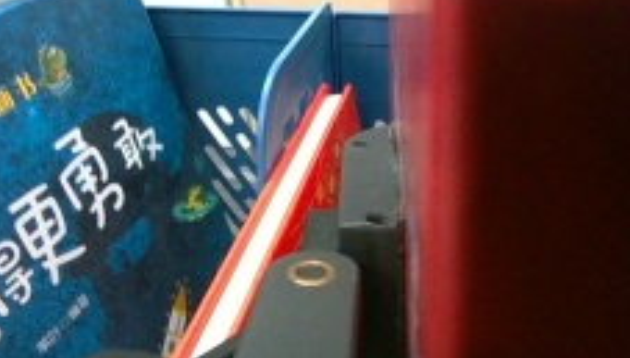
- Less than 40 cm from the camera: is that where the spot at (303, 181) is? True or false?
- True.
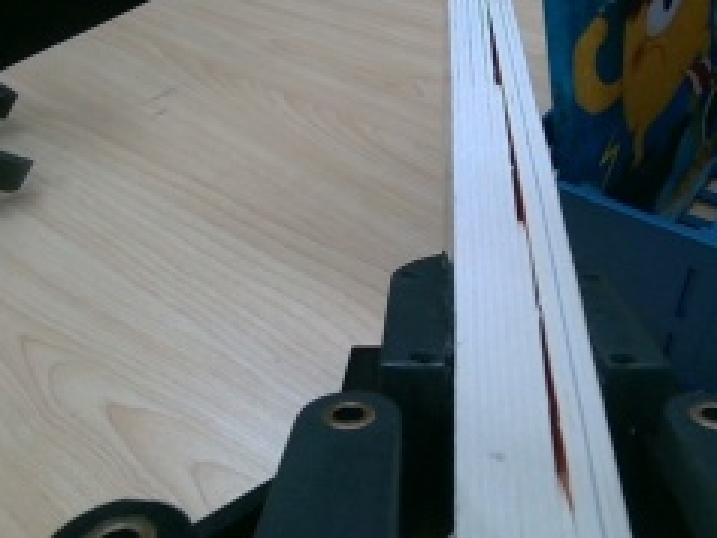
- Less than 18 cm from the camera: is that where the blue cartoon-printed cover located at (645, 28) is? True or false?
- False.
